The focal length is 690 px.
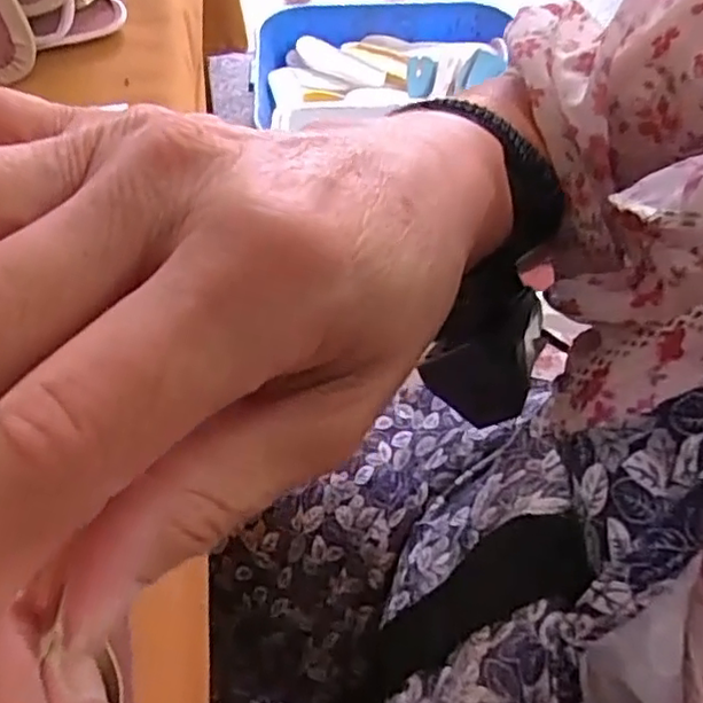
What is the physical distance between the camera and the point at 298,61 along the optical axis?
1.317 m

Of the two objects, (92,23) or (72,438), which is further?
(92,23)

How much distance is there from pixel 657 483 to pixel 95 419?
179 mm

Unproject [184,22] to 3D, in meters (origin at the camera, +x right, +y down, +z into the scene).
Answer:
(-0.135, -0.265, 0.518)

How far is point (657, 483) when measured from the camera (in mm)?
217

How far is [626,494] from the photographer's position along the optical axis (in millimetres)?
225

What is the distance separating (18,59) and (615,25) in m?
0.405

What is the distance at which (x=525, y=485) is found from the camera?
32.0 cm

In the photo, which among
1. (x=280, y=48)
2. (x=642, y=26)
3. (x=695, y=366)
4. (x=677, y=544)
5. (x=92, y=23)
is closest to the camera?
(x=677, y=544)

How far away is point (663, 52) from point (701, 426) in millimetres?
127

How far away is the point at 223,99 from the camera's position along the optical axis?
1414 millimetres

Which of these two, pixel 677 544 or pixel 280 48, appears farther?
pixel 280 48

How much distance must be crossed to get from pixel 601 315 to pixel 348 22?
1249 mm

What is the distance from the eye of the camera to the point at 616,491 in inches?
8.98

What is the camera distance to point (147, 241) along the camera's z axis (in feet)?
0.320

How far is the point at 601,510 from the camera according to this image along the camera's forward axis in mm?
234

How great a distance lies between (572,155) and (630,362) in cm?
7.6

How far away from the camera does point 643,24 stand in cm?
24.6

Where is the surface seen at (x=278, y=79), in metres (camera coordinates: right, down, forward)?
(-0.141, -0.522, 1.270)

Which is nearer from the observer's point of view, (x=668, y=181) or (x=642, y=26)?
(x=668, y=181)

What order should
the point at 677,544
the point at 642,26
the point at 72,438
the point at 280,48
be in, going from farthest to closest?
the point at 280,48 > the point at 642,26 > the point at 677,544 > the point at 72,438

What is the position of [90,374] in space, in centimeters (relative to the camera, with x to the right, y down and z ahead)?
(-3.3, 0.3, 8.5)

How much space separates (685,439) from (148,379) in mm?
169
